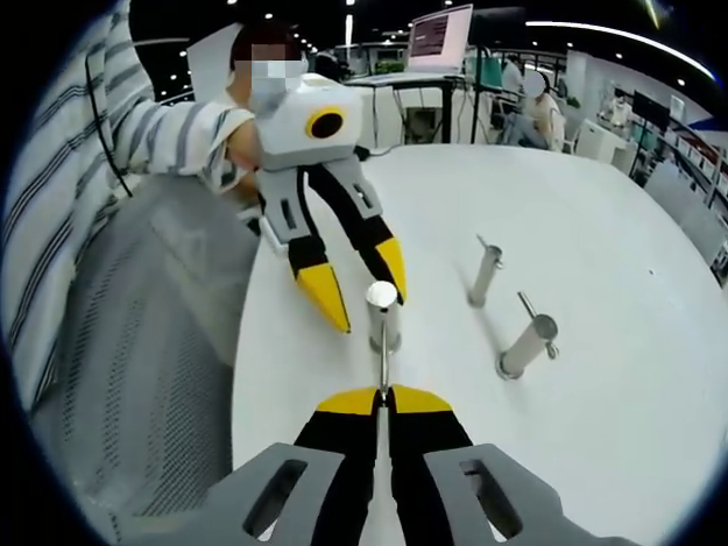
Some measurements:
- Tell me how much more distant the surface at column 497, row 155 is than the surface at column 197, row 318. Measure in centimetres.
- 26.3 cm.
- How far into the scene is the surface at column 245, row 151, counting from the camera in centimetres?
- 19.9 cm.
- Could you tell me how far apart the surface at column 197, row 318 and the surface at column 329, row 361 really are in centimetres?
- 14.3 cm.
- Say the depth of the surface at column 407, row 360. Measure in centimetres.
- 18.2 cm.
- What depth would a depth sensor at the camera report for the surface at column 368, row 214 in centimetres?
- 18.4 cm.
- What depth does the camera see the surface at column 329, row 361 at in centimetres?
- 18.8 cm.
